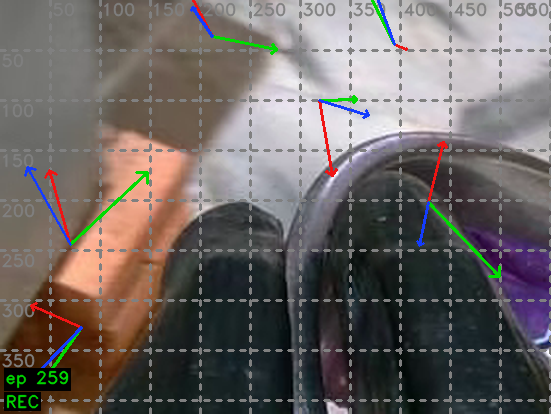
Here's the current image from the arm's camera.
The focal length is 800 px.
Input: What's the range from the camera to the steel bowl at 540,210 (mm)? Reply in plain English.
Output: The steel bowl at 540,210 sits about 165 mm away.
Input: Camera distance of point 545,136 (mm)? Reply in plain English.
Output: Its depth is about 1209 mm.
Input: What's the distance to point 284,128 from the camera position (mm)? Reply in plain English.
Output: About 1152 mm from the camera.
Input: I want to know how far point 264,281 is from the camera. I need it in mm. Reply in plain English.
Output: Point 264,281 sits about 74 mm away.
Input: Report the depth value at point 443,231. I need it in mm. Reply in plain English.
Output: Roughly 81 mm.
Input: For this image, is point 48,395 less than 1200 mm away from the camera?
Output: Yes
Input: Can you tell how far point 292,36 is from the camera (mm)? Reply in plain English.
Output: Its depth is about 1274 mm.
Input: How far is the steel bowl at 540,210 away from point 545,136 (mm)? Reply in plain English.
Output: It's about 1108 mm.
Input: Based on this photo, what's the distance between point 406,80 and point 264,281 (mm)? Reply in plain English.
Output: It's about 1208 mm.
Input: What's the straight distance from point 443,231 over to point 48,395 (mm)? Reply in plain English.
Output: I get 861 mm.
